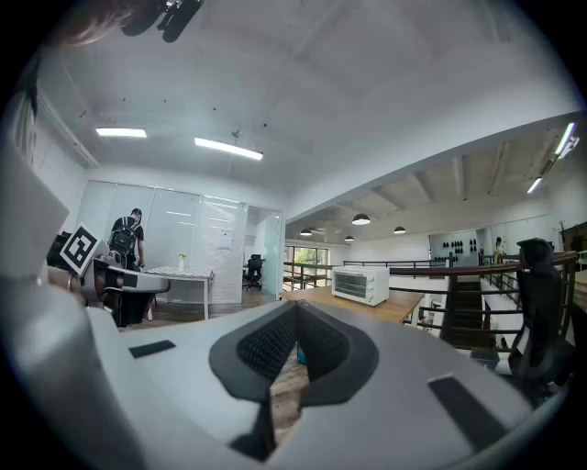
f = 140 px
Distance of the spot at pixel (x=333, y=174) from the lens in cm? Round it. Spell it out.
Two hundred forty-four centimetres
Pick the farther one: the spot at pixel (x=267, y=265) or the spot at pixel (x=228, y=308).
The spot at pixel (x=267, y=265)
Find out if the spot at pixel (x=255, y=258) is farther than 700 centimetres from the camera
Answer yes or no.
No
